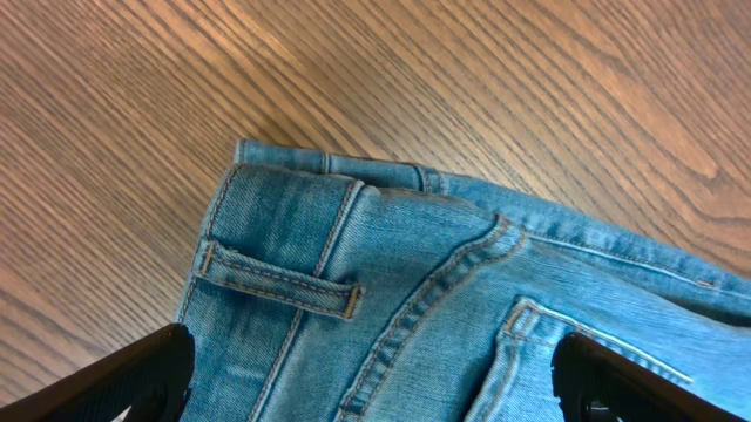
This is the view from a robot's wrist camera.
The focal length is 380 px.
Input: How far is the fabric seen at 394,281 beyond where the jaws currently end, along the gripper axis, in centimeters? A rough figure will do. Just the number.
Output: 8
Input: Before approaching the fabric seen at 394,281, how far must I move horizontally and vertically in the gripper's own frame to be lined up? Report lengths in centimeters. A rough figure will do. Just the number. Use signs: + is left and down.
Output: -1, 4
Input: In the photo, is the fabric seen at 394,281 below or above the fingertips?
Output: above
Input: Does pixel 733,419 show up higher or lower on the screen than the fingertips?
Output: lower
